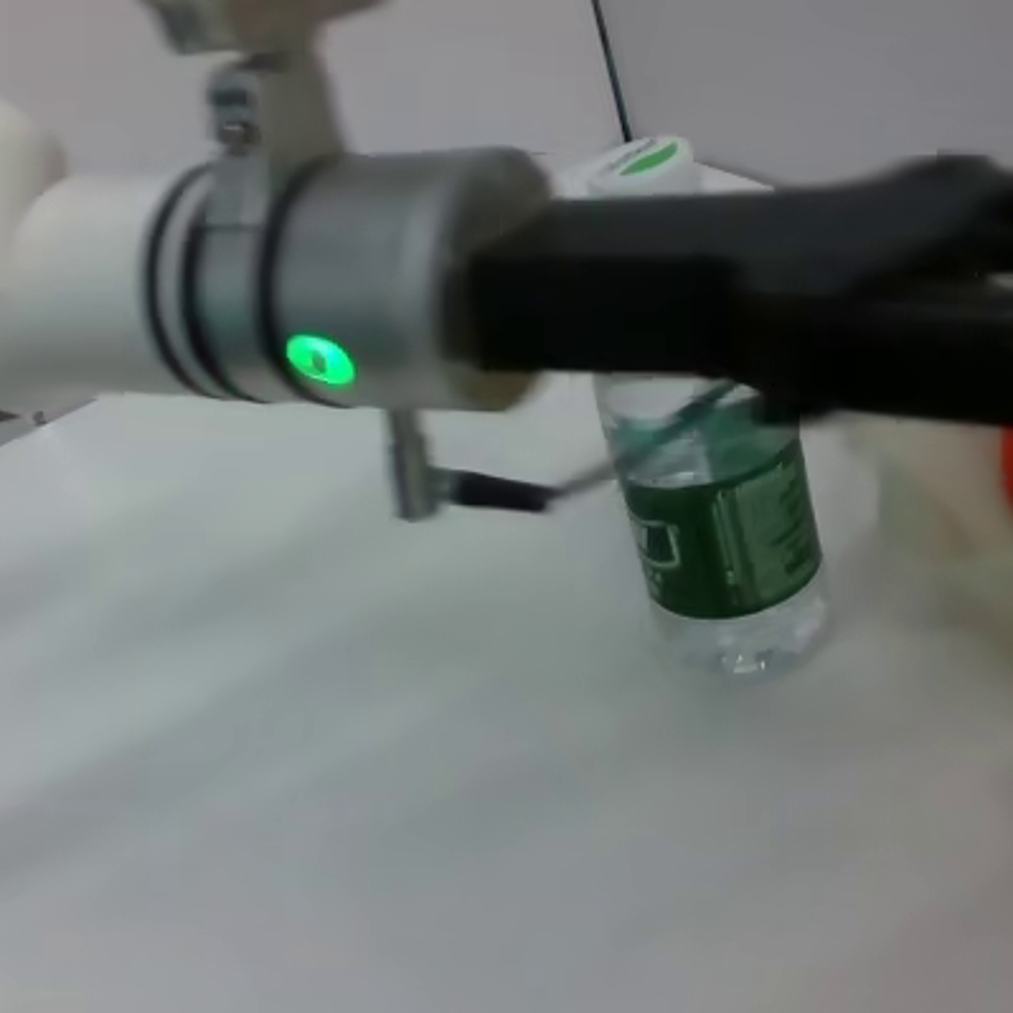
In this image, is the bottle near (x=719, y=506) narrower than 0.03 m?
nope
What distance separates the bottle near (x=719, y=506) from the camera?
47.9 cm
